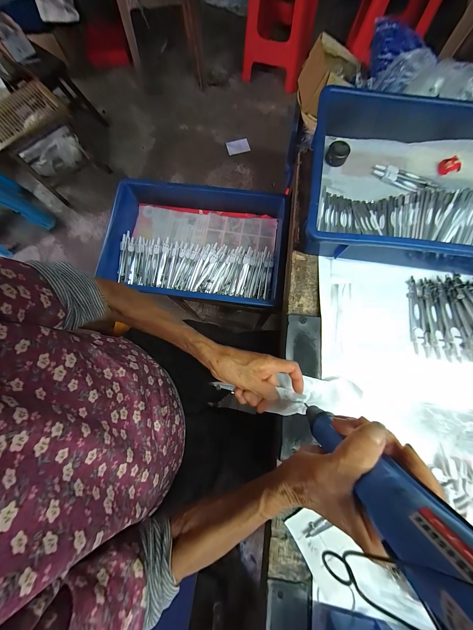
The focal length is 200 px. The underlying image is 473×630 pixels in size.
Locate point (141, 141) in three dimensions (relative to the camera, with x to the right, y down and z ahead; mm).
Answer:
(-663, -1205, 1388)

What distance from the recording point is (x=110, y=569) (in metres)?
0.187

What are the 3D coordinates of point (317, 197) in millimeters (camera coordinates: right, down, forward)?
(115, -167, 283)

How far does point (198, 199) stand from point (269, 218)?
19.8cm

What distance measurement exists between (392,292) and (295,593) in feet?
1.453

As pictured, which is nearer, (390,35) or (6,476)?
(6,476)

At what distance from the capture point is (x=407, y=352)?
1.037 ft

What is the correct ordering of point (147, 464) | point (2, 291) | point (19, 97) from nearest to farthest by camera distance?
1. point (2, 291)
2. point (147, 464)
3. point (19, 97)

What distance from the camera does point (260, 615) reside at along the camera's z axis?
86.1cm

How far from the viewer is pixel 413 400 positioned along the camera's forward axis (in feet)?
0.980

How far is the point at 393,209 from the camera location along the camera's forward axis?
33.8cm

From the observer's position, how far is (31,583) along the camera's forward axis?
0.423 feet

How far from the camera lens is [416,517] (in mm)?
103

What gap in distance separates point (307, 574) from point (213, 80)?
277.8 centimetres

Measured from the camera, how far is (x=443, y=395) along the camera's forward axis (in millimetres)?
299

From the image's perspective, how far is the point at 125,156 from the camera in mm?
1384

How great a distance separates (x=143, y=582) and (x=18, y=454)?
0.560ft

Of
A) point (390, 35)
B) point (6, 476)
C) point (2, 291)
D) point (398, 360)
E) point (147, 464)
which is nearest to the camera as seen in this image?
point (6, 476)

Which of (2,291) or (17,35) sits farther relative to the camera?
(17,35)

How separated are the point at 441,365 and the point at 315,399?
205 mm

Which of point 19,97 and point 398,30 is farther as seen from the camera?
point 19,97

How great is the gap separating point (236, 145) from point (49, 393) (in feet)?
5.414

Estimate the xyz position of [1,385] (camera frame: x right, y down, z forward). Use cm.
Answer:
(-19.1, 5.6, 16.3)
